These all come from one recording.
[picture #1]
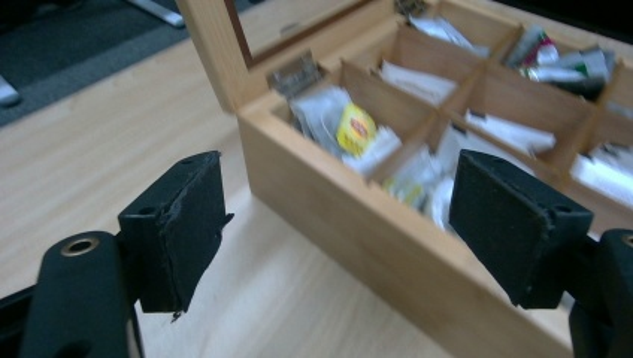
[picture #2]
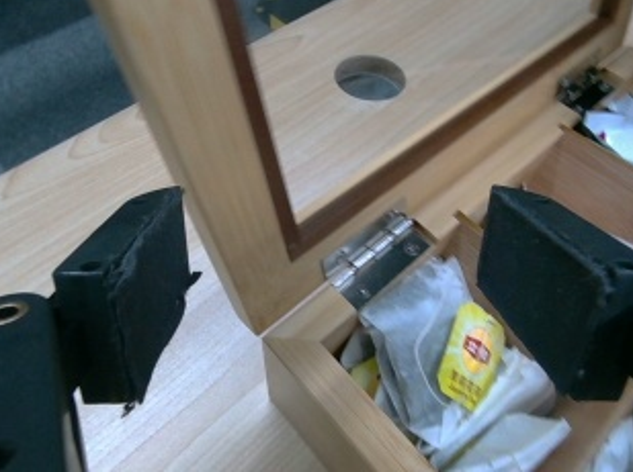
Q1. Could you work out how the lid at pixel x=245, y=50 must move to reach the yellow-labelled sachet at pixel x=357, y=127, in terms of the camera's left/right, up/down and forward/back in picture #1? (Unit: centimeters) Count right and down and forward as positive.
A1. [6.3, 3.7, 3.1]

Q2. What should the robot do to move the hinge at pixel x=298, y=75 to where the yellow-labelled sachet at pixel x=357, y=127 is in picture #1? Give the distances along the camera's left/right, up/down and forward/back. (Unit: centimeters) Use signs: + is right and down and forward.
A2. [3.7, 3.1, 0.4]

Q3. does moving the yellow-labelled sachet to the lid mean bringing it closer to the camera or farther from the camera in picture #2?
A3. farther

